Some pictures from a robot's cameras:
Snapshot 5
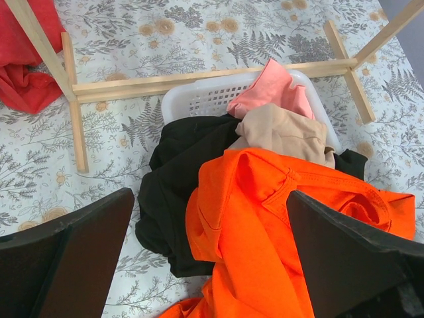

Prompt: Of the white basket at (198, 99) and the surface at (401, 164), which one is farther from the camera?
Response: the surface at (401, 164)

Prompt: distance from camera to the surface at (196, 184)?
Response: 32.1 cm

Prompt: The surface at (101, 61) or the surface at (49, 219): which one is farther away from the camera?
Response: the surface at (101, 61)

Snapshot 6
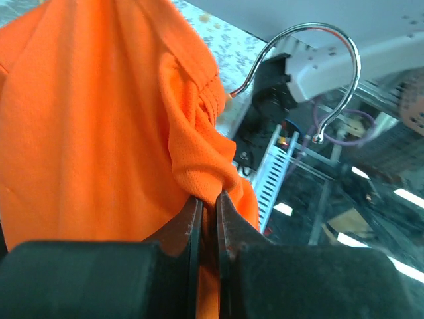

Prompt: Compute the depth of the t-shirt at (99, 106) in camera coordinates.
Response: 14.8 cm

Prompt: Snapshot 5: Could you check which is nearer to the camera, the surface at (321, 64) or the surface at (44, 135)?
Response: the surface at (44, 135)

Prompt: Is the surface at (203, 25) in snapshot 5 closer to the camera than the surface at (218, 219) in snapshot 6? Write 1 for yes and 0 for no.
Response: 0

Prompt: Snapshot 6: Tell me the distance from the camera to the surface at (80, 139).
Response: 14.5 cm

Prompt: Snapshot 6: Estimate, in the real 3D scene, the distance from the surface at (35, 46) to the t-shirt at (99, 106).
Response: 5.2 cm

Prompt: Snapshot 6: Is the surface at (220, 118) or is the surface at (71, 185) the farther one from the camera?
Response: the surface at (220, 118)

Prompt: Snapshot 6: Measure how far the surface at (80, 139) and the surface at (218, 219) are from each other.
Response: 9.5 cm

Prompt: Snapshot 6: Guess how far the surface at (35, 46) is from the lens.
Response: 14.8 cm

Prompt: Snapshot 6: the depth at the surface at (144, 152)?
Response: 14.4 cm

